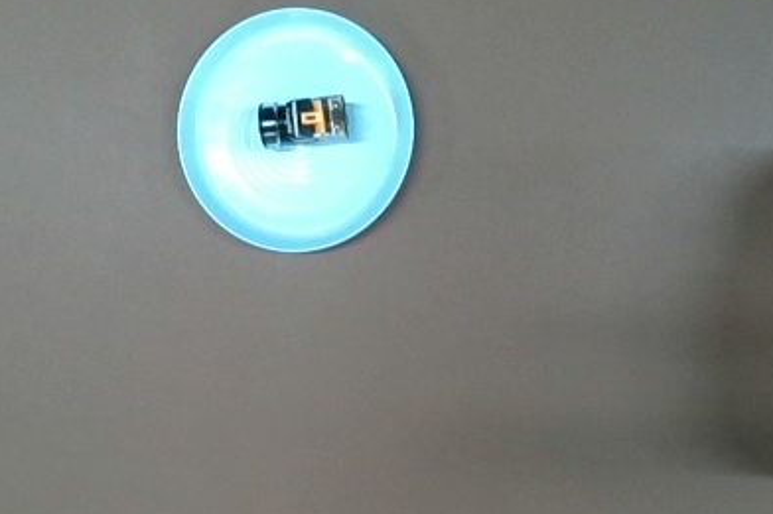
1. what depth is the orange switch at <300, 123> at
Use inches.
About 22.6 inches.
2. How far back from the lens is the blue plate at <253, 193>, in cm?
61.6 centimeters, roughly.
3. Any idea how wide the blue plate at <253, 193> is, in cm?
The blue plate at <253, 193>: about 18.6 centimeters.
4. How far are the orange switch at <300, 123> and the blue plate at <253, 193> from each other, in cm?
Straight line: 7.3 centimeters.
